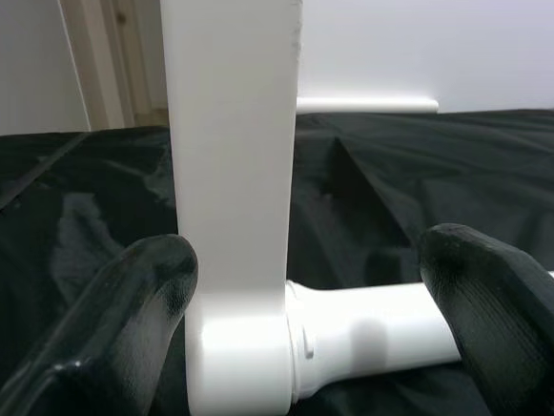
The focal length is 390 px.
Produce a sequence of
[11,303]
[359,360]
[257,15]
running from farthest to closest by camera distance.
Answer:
[11,303], [359,360], [257,15]

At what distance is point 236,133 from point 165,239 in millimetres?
45

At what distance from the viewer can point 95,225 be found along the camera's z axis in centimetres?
31.3

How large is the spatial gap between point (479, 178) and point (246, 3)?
1.080 feet

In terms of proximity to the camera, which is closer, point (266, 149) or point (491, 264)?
point (491, 264)

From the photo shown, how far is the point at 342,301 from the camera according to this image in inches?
6.84

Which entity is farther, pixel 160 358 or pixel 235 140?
pixel 235 140

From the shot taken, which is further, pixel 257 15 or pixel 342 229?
pixel 342 229

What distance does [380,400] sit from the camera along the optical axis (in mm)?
161

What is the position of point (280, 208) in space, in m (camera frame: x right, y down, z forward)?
(0.001, 0.000, 0.135)

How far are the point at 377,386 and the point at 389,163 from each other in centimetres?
28.0

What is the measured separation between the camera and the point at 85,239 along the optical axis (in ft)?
0.960

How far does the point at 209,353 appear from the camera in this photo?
14.3 cm

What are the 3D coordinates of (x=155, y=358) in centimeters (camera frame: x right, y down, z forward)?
(-2.3, 2.9, 7.5)

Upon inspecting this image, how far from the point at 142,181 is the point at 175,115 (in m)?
0.297

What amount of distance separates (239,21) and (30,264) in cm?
24.1

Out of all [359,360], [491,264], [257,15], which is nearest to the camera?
[491,264]

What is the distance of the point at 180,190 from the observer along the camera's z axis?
128 mm

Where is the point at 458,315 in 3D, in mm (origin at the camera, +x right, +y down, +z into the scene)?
(39, 23, 85)

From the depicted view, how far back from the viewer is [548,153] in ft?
1.431

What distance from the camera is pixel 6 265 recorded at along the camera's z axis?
0.877 ft

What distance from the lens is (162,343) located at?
0.079 m

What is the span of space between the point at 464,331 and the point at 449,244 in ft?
0.061
